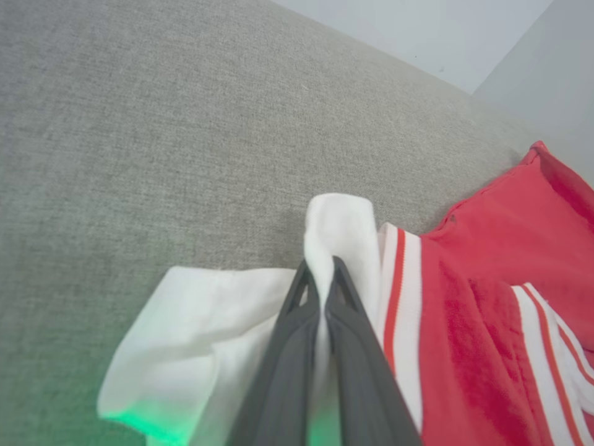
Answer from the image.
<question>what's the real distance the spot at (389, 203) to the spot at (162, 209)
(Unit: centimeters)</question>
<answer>The straight-line distance between the spot at (389, 203) and the spot at (162, 209) is 10.5 cm.</answer>
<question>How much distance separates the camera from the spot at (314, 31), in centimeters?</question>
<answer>Relative to the camera, the spot at (314, 31) sits at a depth of 24.3 cm.</answer>
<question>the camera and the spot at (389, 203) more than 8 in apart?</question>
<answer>no</answer>
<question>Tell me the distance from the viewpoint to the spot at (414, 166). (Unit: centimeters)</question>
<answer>Relative to the camera, the spot at (414, 166) sits at a depth of 18.1 cm.</answer>
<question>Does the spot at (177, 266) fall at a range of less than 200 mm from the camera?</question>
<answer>yes</answer>
